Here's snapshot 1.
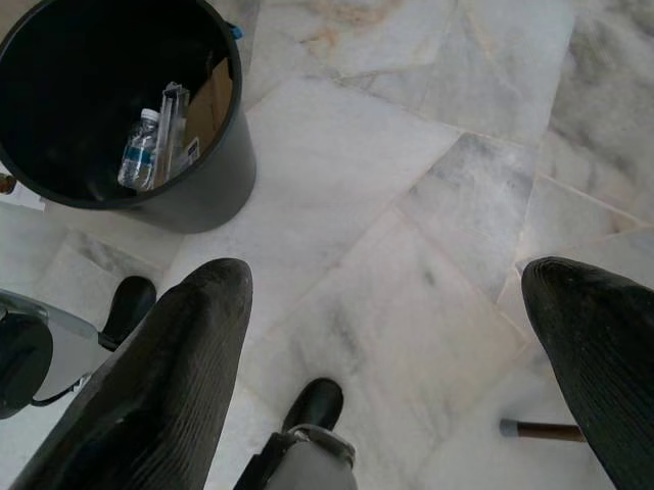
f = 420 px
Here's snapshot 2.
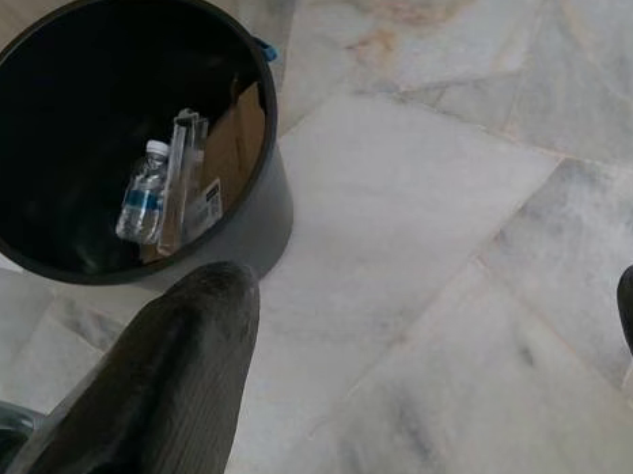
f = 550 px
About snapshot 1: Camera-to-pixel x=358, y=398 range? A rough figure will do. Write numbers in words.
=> six hundred forty-two millimetres
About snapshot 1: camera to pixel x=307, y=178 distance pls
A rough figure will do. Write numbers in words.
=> seven hundred thirteen millimetres
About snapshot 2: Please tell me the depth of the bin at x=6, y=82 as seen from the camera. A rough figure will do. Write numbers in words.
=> five hundred forty-three millimetres
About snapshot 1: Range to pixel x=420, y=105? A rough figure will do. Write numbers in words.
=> seven hundred thirty-seven millimetres
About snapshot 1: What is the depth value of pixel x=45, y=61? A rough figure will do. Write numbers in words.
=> five hundred fourteen millimetres
